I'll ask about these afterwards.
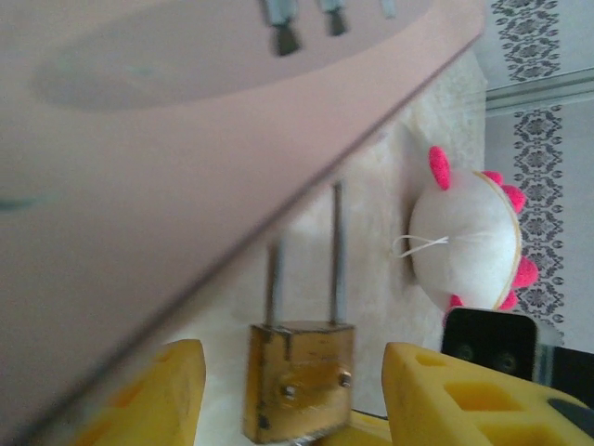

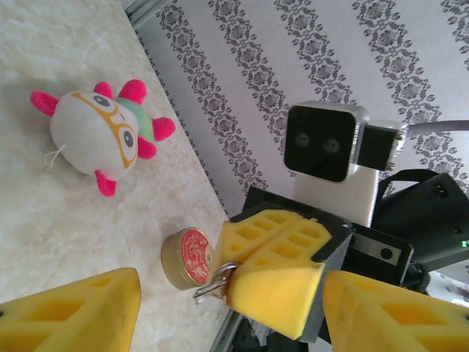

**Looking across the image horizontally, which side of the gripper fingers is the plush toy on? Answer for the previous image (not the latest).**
Right

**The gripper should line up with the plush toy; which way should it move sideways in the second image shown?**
Left

